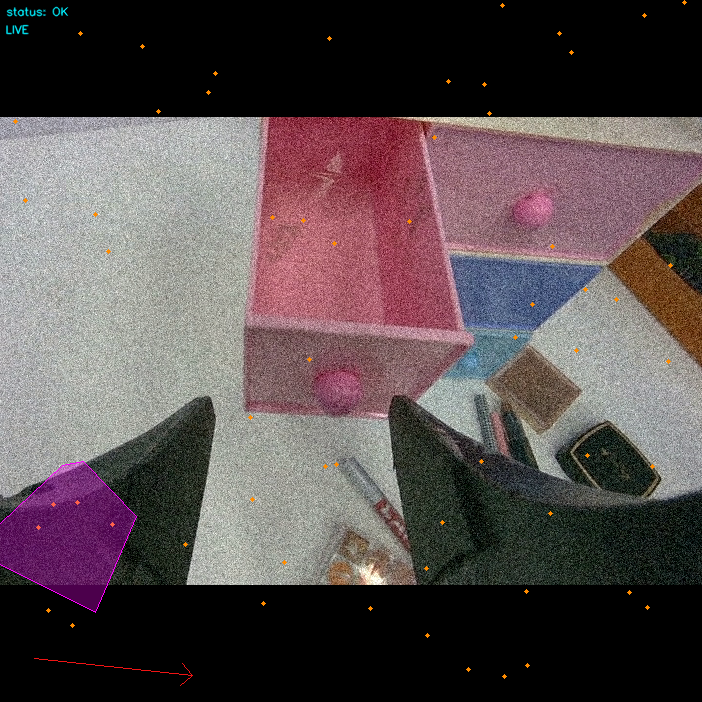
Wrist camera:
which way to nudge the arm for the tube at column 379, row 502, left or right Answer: I'd say right.
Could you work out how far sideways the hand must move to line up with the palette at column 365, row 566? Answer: Best guess: 0.045 m to the right.
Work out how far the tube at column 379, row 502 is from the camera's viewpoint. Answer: Roughly 0.326 m from the viewpoint.
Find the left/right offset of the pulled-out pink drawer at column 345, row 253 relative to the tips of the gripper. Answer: Estimate: 0.025 m to the right.
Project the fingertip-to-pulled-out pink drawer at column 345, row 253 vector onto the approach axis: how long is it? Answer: About 0.113 m, forward only.
